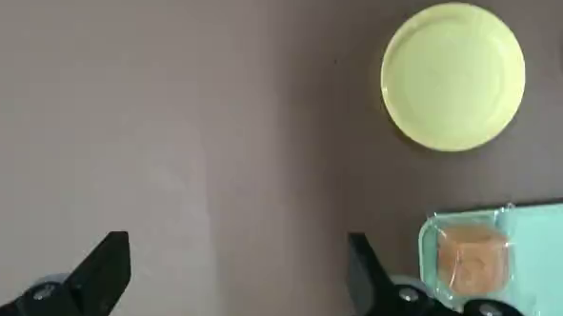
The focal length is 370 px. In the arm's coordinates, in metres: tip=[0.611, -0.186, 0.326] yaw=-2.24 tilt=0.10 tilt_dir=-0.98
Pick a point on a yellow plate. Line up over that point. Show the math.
Yellow plate: pixel (453, 65)
Going straight down, the gripper lands at: (249, 150)
Gap right in the image ≈ 0.266 m
Gap up in the image ≈ 0.112 m
Image right, in the arm's axes = (cos(yaw), sin(yaw)) = (cos(-2.24), sin(-2.24)) = (-0.620, -0.784)
Image up, in the arm's axes = (-sin(yaw), cos(yaw)) = (0.784, -0.620)
Move = gap right × image right + gap up × image up = 0.266 × (-0.620, -0.784) + 0.112 × (0.784, -0.620) = (-0.077, -0.278) m
Target = tip + move = (0.611, -0.186) + (-0.077, -0.278) = (0.534, -0.464) m
Length of the move = √((-0.077)² + (-0.278)²) = 0.288 m
Lined up before moving (within 0.02 m)? 0.288 ≥ 0.02, so no
